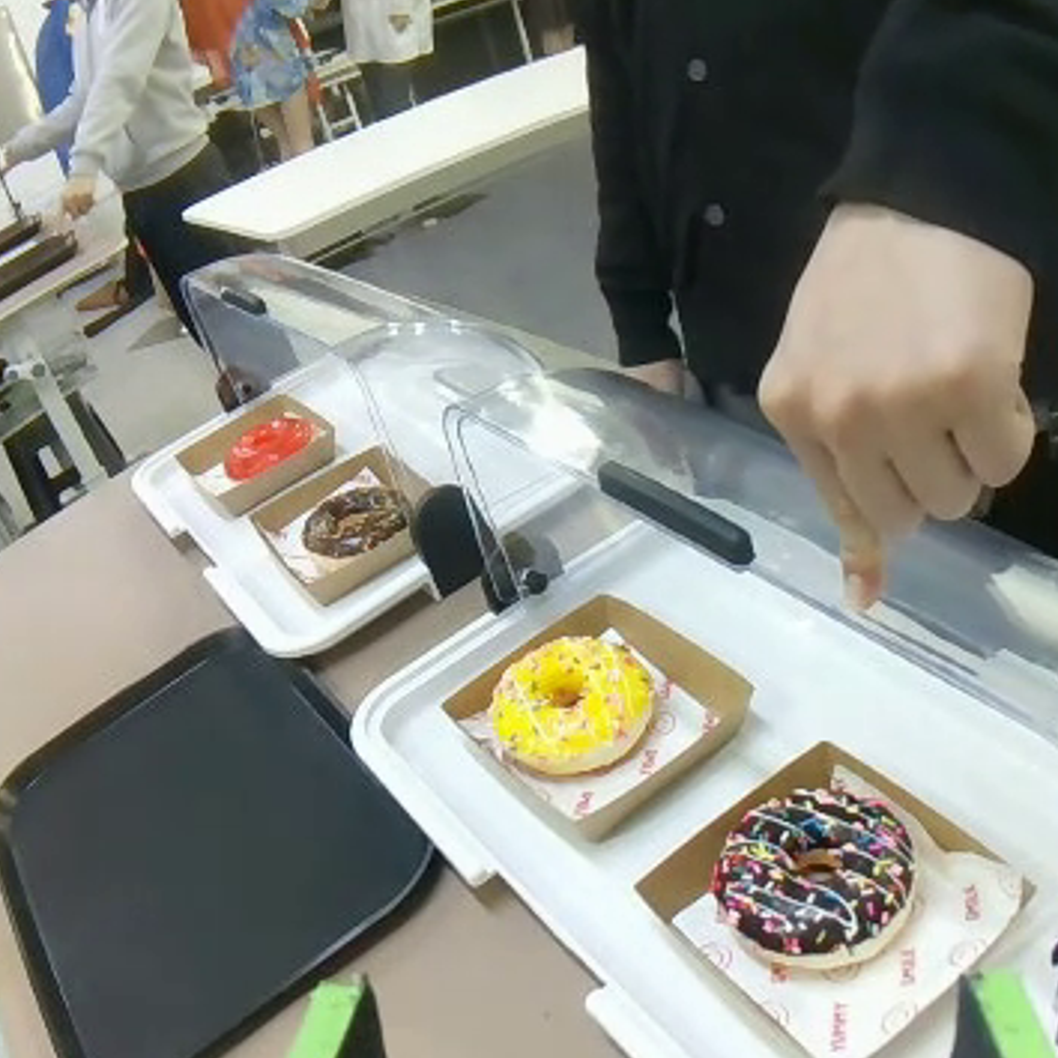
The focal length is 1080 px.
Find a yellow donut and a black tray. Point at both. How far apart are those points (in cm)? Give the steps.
Yellow donut: pixel (575, 697), depth ≈ 62.5 cm
Black tray: pixel (195, 853), depth ≈ 63.7 cm
Gap in the image plane ≈ 26.2 cm
Depth gap = 63.7 − 62.5 = 1.2 cm
Total distance = √(gap in the image plane² + depth gap²) = √(26.2² + 1.2²) = 26.2 cm
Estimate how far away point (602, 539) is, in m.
0.729
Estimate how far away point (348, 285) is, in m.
0.807
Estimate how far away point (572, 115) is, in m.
1.641
